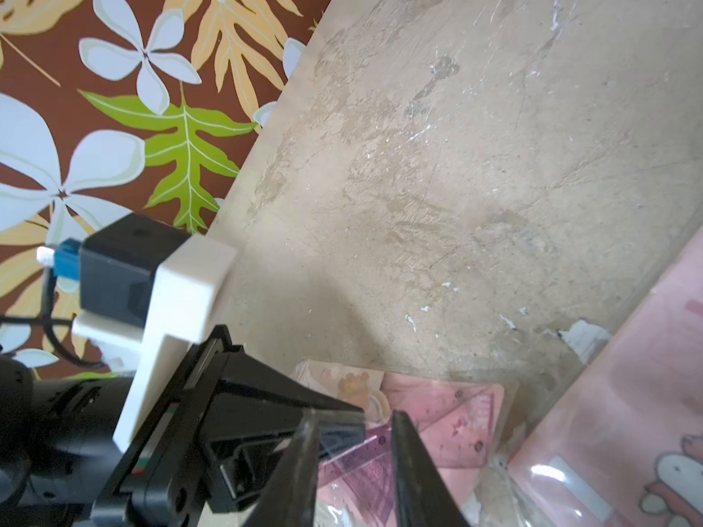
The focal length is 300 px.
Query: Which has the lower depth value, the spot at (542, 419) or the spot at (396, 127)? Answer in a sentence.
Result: Between the spot at (542, 419) and the spot at (396, 127), the one more in the foreground is the spot at (542, 419).
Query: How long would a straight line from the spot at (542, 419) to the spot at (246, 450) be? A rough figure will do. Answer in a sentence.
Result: Between the spot at (542, 419) and the spot at (246, 450), the distance is 14 cm.
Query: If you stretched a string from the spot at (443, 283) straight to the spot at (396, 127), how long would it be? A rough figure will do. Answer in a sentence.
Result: Going straight from the spot at (443, 283) to the spot at (396, 127) covers 16 cm.
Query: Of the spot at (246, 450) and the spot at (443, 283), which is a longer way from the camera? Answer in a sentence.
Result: Of the pair the spot at (246, 450) and the spot at (443, 283), the one farther out is the spot at (443, 283).
